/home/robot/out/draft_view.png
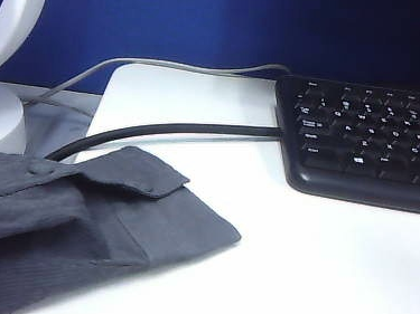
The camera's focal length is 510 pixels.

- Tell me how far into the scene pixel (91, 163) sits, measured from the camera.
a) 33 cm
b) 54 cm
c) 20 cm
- a)
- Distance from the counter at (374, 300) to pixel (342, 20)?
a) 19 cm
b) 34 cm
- b)
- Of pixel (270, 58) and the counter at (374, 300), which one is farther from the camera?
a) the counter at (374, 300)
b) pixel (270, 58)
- b)
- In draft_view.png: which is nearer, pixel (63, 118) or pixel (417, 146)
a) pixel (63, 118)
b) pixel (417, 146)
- b)
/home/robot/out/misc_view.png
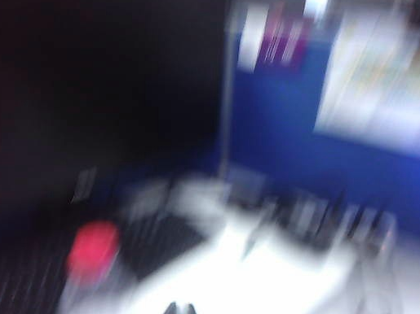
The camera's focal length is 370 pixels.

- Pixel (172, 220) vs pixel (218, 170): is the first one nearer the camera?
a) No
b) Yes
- b)
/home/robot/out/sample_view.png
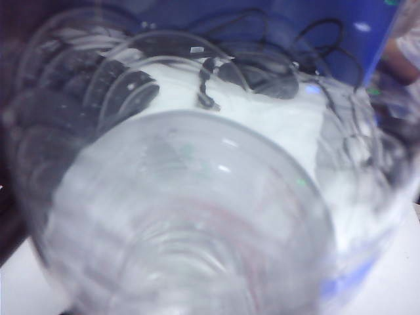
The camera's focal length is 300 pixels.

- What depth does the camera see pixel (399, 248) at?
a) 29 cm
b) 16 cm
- a)
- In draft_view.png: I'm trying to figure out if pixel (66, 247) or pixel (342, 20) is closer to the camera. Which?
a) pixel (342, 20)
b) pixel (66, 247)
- b)
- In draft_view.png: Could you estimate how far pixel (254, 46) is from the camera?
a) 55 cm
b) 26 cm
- a)
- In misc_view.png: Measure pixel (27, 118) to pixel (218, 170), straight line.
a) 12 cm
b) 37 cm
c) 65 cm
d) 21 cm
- c)
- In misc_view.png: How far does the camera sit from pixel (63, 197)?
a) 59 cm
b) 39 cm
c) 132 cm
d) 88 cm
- a)
